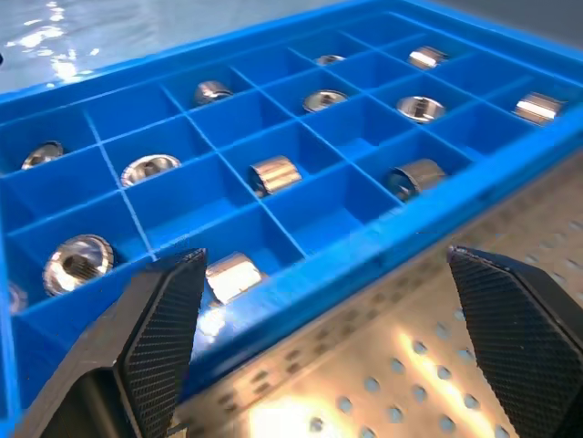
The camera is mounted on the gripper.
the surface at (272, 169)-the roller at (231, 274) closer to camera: roller at (231, 274)
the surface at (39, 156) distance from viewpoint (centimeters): 21.2
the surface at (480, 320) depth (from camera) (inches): 3.5
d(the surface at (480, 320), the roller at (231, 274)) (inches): 4.2
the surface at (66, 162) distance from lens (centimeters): 20.0
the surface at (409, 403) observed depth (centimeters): 15.8
